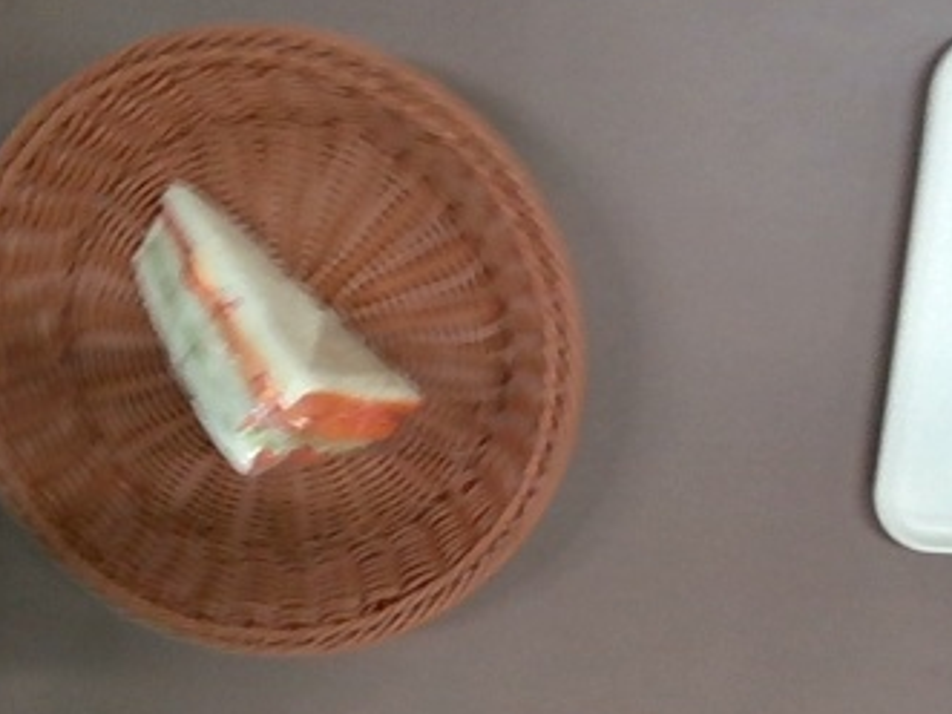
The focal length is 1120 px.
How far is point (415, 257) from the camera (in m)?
0.542
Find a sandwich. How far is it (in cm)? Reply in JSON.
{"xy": [257, 335], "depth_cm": 45.9}
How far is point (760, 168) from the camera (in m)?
0.547
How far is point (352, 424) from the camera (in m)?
0.496
